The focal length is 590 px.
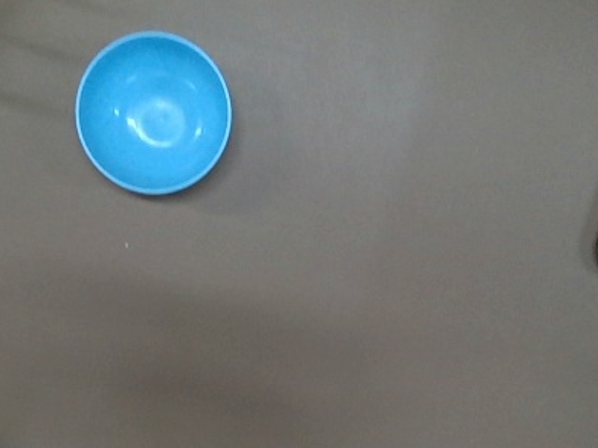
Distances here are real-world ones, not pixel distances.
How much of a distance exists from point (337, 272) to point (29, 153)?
1.051 ft

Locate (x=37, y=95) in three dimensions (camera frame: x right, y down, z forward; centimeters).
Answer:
(-24.8, -12.3, 54.8)

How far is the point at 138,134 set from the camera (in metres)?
0.546

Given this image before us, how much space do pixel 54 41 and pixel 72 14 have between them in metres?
0.030

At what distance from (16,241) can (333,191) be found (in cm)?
31.5

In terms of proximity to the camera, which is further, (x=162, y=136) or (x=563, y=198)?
(x=563, y=198)

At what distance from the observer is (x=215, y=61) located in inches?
22.10

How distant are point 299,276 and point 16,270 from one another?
0.282 metres

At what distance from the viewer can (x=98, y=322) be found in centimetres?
57.0

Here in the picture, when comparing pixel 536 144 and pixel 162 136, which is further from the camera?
pixel 536 144

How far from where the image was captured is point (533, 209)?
598 mm

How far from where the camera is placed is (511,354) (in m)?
0.607

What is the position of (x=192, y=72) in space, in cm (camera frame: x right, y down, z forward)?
(-9.5, -13.4, 53.1)

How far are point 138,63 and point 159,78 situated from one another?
2.3 centimetres

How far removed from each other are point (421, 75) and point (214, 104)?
196 mm

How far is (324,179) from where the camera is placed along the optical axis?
0.579 metres

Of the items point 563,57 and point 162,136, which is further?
point 563,57

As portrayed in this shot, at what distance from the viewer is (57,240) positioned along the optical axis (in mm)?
560

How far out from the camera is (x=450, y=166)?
1.929 ft

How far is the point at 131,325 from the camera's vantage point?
1.879ft

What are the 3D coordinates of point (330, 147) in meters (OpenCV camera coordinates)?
(0.028, -0.072, 0.577)
